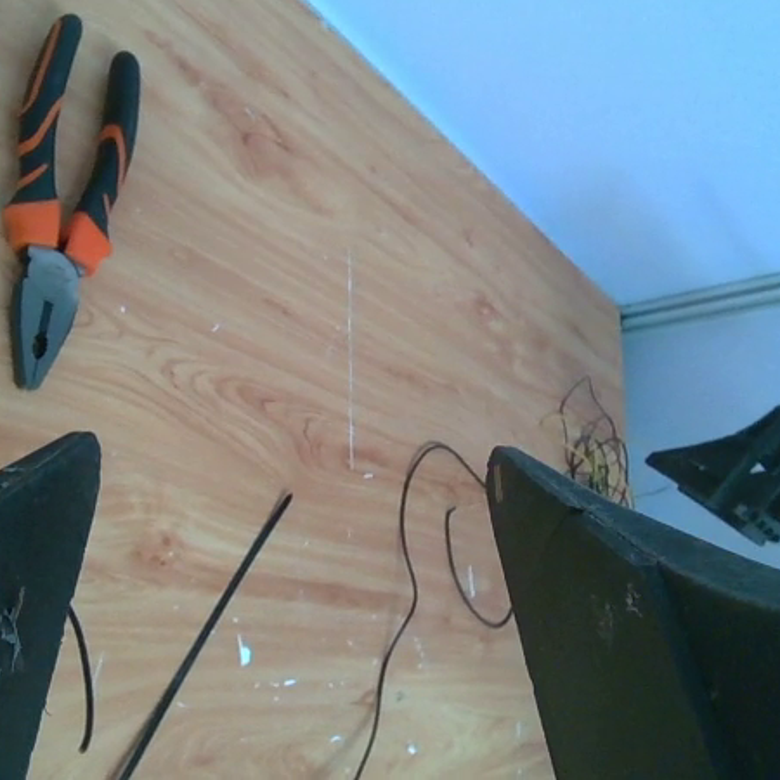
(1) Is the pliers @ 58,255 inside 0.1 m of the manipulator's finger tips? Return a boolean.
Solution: false
